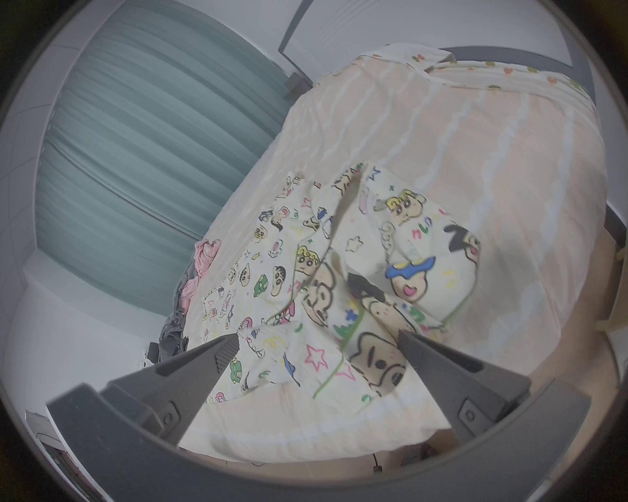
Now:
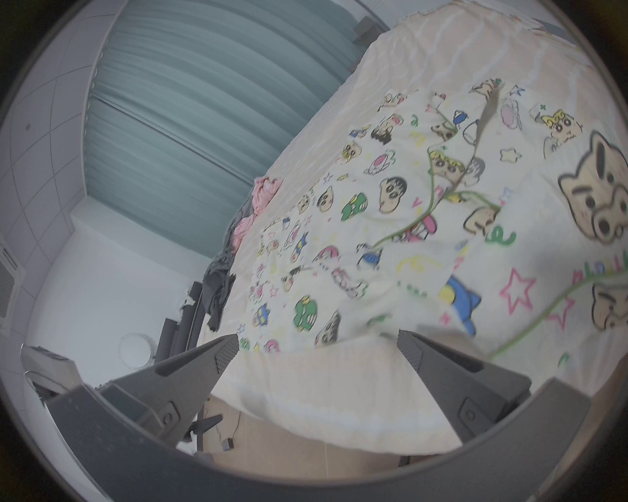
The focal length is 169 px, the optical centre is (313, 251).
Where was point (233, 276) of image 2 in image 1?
[186, 338]
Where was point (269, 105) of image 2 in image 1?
[209, 162]
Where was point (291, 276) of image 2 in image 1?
hidden
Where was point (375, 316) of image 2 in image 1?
[263, 372]
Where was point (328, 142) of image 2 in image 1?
[252, 213]
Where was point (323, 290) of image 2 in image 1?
[244, 352]
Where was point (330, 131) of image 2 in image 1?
[254, 201]
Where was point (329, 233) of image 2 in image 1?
[247, 306]
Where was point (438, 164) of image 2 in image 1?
[300, 260]
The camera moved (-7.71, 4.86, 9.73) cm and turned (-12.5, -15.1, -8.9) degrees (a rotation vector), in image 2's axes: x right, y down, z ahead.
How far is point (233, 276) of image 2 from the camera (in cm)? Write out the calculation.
Same point in image 1: (186, 338)
Lens distortion: too large to triangulate
Depth ≈ 61.7 cm
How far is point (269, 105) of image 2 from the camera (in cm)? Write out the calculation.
Same point in image 1: (209, 162)
Lens distortion: too large to triangulate
Depth ≈ 110.0 cm
